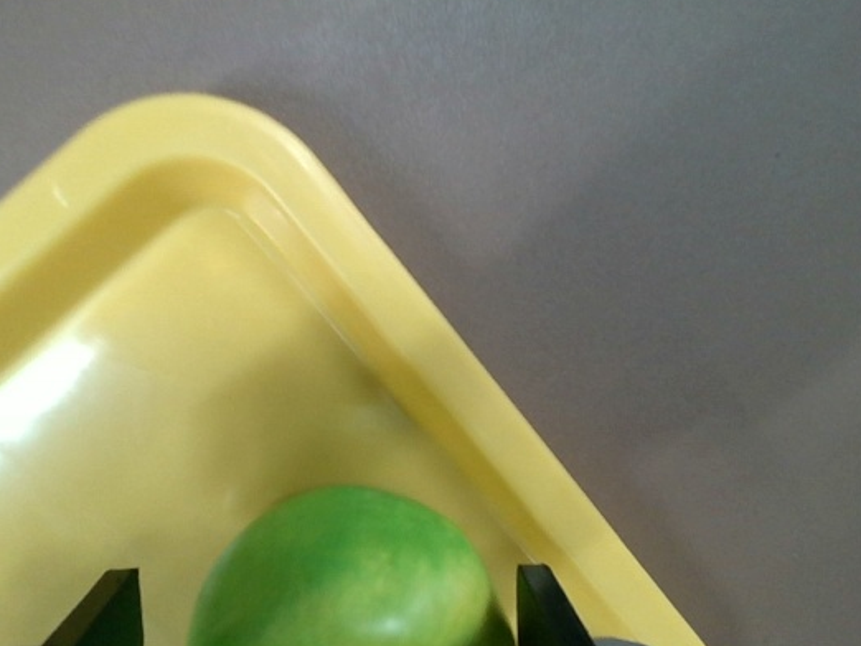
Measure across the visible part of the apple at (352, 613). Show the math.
Physical span ~ 6.9 cm
Edges: (193, 613), (502, 613)
Span in the image = 502 - 193 = 309 px
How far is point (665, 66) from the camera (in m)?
0.177
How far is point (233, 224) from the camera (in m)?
0.172
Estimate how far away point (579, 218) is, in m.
0.183
